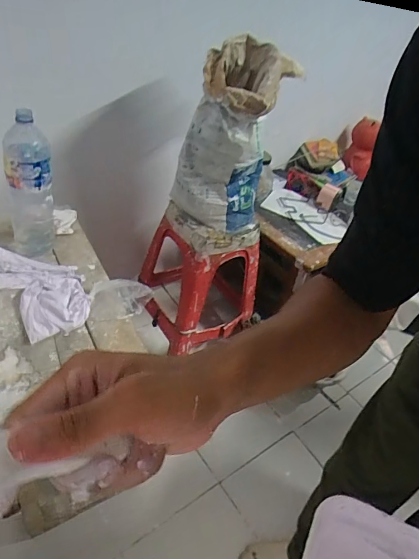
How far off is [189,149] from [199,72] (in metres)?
0.420

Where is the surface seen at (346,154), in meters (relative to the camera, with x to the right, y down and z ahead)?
(0.579, -0.529, 1.692)

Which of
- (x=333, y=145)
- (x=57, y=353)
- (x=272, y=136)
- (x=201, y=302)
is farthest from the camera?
(x=333, y=145)

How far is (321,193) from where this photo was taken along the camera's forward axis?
5.020 ft

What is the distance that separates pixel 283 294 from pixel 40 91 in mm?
885

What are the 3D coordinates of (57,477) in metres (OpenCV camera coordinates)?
(-0.072, 0.094, 0.190)

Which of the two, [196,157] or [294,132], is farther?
[294,132]

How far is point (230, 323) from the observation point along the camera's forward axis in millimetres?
1309

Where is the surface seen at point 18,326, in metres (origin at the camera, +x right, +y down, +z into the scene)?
(-0.357, 0.087, 0.747)

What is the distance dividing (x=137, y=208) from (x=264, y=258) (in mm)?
510

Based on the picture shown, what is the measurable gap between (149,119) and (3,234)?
50.6cm

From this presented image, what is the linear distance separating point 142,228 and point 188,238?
484 mm

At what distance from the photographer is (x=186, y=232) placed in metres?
1.126

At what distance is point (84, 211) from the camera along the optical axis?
4.337 ft

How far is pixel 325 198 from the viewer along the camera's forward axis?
1.520m

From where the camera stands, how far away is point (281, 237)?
133.7 centimetres

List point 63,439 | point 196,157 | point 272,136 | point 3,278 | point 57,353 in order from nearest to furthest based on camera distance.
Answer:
point 63,439 < point 57,353 < point 3,278 < point 196,157 < point 272,136

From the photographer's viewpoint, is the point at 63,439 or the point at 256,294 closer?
the point at 63,439

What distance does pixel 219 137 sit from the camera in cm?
92.1

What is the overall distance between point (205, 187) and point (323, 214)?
24.49 inches

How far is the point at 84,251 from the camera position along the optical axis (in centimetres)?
93.5

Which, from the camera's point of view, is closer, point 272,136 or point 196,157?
point 196,157

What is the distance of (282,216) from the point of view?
1476mm
